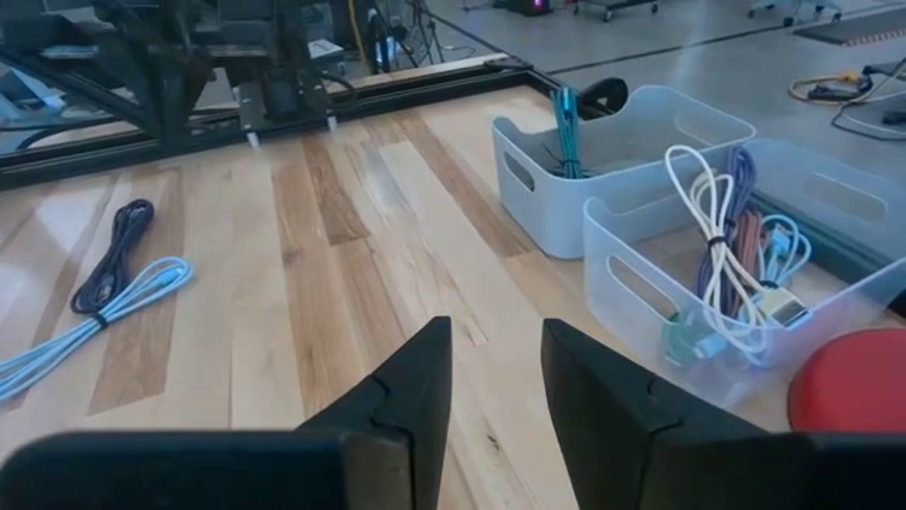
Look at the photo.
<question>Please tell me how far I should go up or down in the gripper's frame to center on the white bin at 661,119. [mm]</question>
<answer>Up 25 millimetres.</answer>
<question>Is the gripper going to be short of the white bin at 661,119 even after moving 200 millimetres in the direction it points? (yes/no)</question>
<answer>Yes.</answer>
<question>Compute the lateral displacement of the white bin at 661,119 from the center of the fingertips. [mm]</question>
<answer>Right 194 millimetres.</answer>
